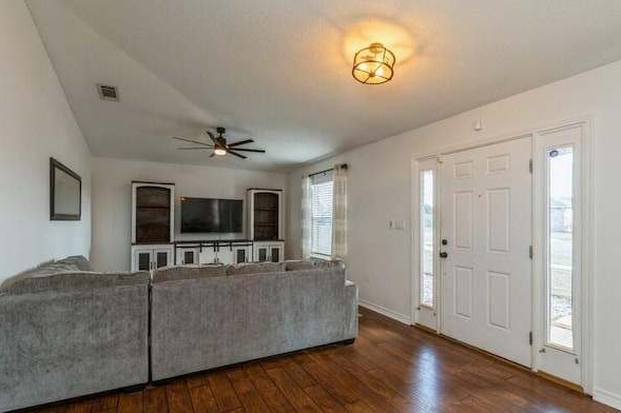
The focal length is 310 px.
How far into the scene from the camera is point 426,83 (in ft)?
9.44

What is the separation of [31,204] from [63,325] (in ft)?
3.44

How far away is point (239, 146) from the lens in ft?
17.4

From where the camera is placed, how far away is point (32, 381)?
1.95m

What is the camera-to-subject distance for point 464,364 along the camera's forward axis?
2.86 meters

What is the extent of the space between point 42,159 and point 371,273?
161 inches

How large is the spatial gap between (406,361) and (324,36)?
2.91 m

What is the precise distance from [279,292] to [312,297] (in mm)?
369

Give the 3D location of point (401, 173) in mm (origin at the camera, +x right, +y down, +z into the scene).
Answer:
(1202, -443, 4116)

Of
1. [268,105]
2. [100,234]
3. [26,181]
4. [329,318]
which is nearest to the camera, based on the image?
[26,181]

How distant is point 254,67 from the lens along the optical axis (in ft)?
9.50

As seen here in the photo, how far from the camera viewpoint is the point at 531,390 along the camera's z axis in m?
2.44

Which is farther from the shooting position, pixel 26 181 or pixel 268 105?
pixel 268 105

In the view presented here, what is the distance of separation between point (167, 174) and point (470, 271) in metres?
5.60

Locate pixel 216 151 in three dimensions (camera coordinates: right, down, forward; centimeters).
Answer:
(-133, -78, 427)

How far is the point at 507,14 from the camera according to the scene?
6.54ft

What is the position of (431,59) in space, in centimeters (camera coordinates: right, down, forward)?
(98, -119, 252)

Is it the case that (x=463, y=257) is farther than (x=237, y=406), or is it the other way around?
(x=463, y=257)

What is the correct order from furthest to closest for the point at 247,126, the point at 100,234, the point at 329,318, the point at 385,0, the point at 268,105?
the point at 100,234, the point at 247,126, the point at 268,105, the point at 329,318, the point at 385,0

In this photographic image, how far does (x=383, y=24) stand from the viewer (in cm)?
214

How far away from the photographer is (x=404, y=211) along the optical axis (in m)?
4.04

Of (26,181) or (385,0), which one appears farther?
(26,181)

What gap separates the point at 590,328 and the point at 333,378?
2.02m
